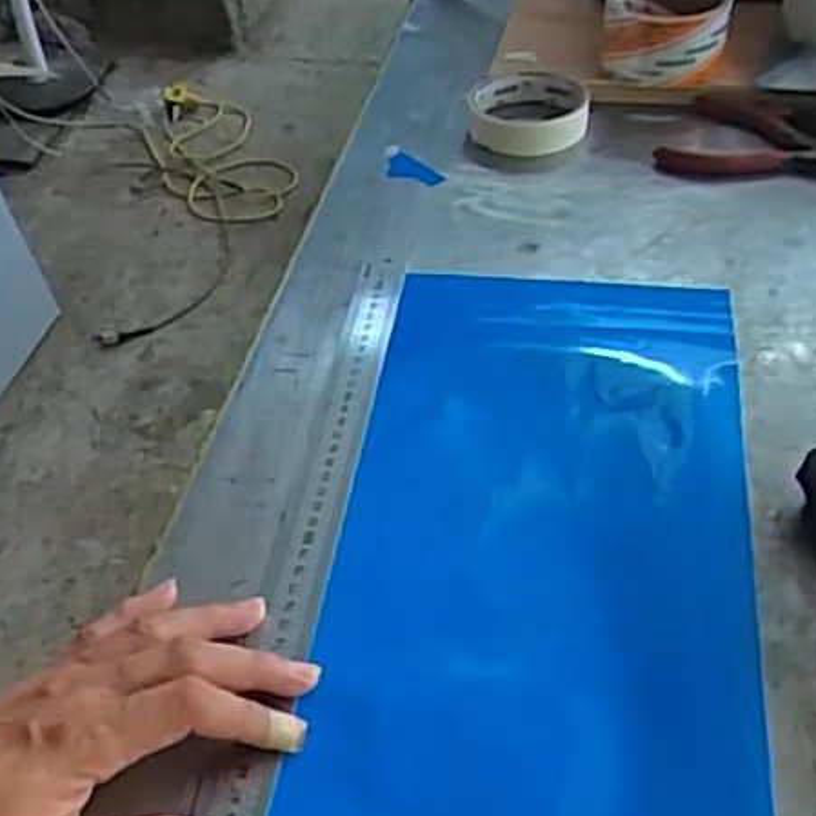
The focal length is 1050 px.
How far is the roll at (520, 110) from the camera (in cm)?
75.3
